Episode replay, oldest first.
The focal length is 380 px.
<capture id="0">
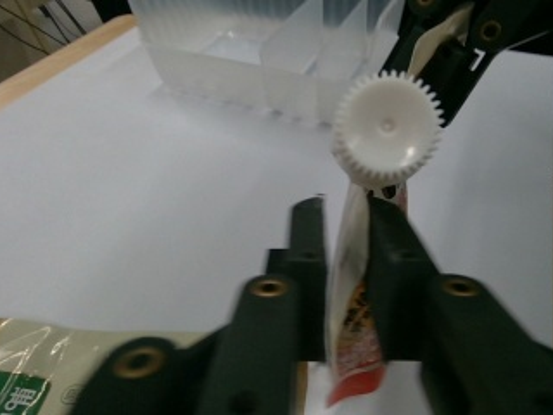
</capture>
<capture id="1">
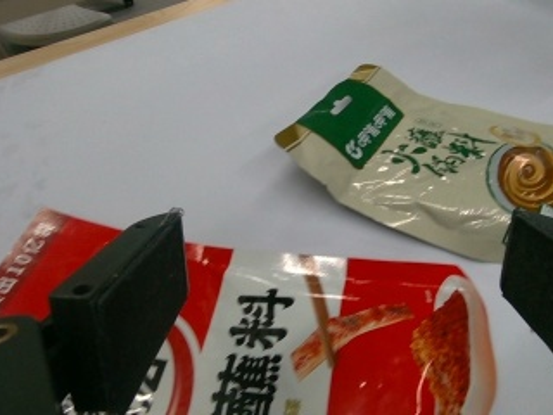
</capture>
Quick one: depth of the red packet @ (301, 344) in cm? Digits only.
15
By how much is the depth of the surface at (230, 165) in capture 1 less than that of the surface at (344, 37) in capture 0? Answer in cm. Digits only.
11
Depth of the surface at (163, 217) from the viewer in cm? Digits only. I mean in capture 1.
9
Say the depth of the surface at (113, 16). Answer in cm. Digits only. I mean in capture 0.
126
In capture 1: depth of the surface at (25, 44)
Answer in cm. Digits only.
157
